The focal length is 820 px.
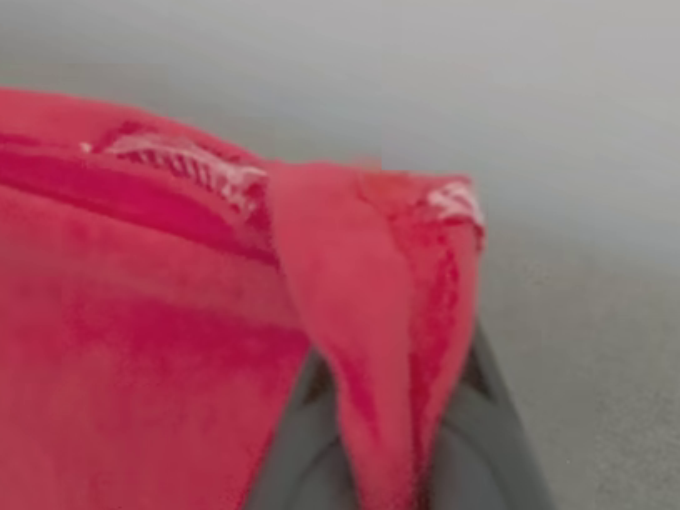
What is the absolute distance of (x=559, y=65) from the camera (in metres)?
0.507

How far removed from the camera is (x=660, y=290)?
429 mm

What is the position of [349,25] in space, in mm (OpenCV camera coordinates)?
(6, -157, 549)

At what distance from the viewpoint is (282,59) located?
598 millimetres

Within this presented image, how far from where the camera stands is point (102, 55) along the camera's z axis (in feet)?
2.209

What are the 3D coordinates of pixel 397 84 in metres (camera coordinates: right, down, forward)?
(0.041, -0.122, 0.574)

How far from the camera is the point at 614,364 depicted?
0.405m

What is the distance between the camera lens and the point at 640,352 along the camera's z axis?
16.08 inches

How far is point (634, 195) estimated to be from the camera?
1.896ft

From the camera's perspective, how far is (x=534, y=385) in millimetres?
396

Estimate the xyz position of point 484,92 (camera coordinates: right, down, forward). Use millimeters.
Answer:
(99, -111, 552)

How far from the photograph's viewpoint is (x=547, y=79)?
0.521 meters
